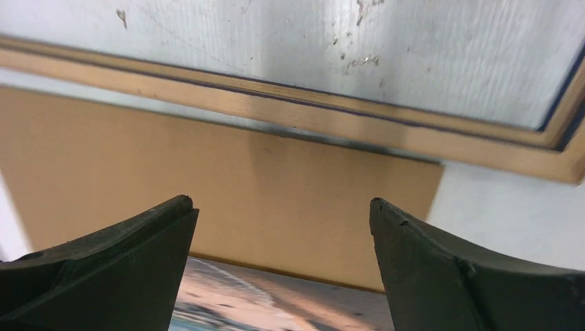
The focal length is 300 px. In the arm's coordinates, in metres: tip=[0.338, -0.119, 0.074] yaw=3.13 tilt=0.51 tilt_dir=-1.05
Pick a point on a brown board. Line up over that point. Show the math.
Brown board: at (207, 165)
Going straight down, the gripper lands at: (309, 156)
Gap right in the picture: about -0.080 m
Gap up in the picture: about -0.018 m
Picture right, in the arm's axes = (cos(yaw), sin(yaw)) = (cos(3.13), sin(3.13)) = (-1.000, 0.012)
Picture up, in the arm's axes = (-sin(yaw), cos(yaw)) = (-0.012, -1.000)
Move = gap right * picture right + gap up * picture up = -0.080 * (-1.000, 0.012) + (-0.018) * (-0.012, -1.000) = (0.080, 0.017) m
Target = tip + move = (0.338, -0.119) + (0.080, 0.017) = (0.418, -0.102) m
Distance to move = sqrt(0.080^2 + 0.017^2) = 0.082 m
Lined up before moving (within 0.02 m)? 0.082 >= 0.02, so no
